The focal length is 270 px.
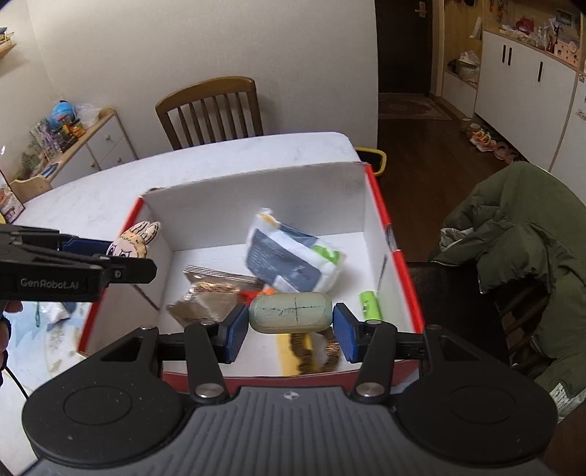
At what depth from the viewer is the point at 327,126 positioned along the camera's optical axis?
4.114 ft

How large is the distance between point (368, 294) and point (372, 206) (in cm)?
9.3

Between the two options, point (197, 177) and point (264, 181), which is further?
point (197, 177)

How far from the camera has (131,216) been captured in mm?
287

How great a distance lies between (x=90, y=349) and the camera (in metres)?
0.189

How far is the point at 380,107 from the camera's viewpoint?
2.276 m

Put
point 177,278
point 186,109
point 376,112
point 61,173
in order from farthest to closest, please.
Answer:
point 376,112, point 186,109, point 61,173, point 177,278

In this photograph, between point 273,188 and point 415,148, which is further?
point 415,148

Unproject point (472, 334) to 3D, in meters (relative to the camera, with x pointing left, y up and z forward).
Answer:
(-0.423, -0.209, 0.510)

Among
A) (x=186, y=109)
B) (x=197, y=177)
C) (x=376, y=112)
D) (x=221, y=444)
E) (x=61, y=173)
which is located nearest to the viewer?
(x=221, y=444)

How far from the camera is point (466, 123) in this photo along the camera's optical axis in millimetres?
1847

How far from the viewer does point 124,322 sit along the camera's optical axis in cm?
24.9

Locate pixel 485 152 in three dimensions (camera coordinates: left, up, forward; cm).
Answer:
(-156.5, 73.6, 170.8)

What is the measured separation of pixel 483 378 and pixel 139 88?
1466mm

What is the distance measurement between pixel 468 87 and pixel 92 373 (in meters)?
2.805

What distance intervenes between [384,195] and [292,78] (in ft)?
2.740

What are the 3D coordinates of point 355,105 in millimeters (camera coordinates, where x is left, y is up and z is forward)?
(-311, 664, 1163)

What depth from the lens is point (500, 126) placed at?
5.020 feet

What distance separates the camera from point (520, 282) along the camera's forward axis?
1.534ft

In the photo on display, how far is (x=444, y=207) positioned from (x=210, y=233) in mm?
1449

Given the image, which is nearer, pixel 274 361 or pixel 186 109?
pixel 274 361

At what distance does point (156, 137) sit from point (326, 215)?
1.271m

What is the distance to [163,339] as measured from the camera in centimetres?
8.4
